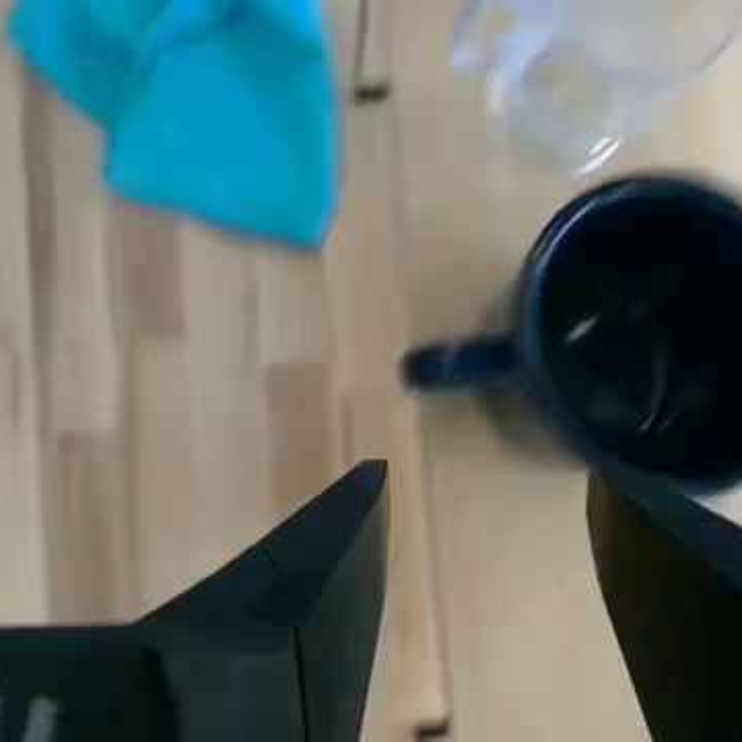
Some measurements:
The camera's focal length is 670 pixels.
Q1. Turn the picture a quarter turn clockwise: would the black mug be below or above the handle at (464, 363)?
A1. Below

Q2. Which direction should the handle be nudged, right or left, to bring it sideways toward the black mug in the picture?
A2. Right

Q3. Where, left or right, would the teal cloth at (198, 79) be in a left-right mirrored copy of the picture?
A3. Right

